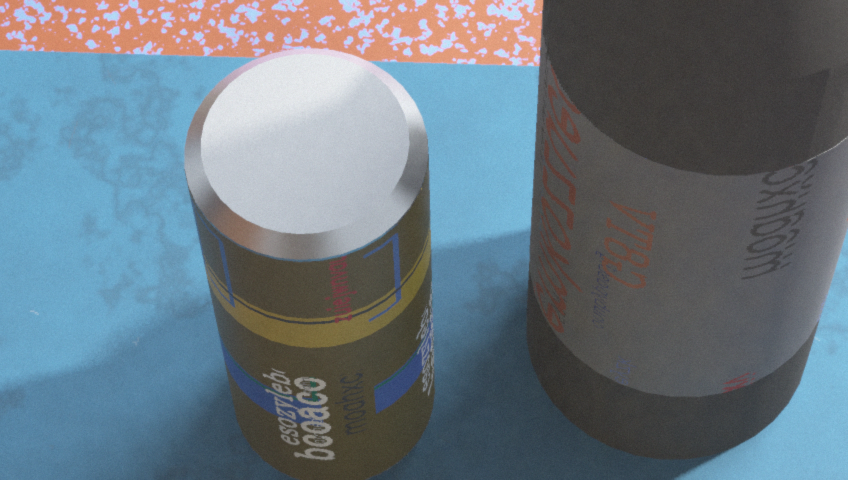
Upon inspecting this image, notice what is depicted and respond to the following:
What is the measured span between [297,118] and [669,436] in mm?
150

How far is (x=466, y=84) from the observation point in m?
0.672

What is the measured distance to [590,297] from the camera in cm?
55.5

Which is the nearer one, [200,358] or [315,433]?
[315,433]

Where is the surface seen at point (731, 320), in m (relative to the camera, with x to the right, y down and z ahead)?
(0.071, 0.019, 0.545)

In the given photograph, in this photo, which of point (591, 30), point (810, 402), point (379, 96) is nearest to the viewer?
point (591, 30)

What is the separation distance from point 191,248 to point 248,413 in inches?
2.86

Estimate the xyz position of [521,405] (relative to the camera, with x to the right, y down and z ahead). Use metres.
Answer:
(0.026, 0.044, 0.625)

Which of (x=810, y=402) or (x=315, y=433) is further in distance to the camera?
(x=810, y=402)

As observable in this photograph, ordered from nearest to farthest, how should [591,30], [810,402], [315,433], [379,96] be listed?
[591,30] → [379,96] → [315,433] → [810,402]

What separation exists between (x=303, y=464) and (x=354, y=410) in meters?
0.036

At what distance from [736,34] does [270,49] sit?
0.837ft

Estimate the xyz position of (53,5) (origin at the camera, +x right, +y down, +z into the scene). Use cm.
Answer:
(-10.8, -6.8, 68.7)

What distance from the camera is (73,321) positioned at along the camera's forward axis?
0.638 m

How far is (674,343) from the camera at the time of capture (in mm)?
556

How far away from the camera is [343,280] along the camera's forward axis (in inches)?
20.10

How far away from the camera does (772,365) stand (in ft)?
1.903

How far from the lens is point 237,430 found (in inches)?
24.51

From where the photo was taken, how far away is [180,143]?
0.664 m

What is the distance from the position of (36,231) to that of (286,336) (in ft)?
0.467

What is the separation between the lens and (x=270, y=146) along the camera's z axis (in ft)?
1.667
